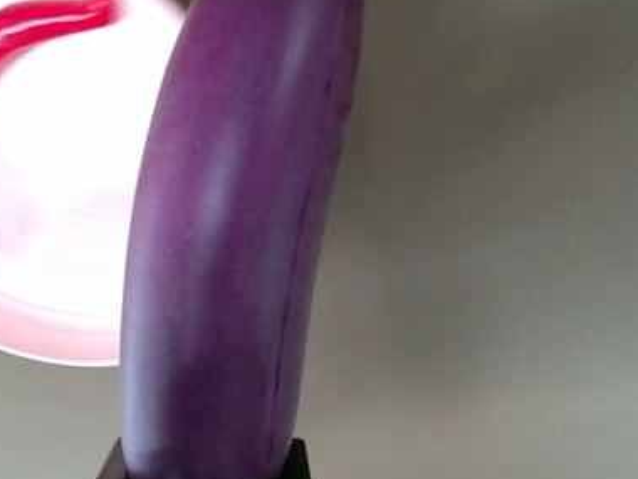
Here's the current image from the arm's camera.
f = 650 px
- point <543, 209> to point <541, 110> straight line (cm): 4
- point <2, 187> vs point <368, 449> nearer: point <2, 187>
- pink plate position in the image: <44, 273>
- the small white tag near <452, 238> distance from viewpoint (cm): no small white tag in this image
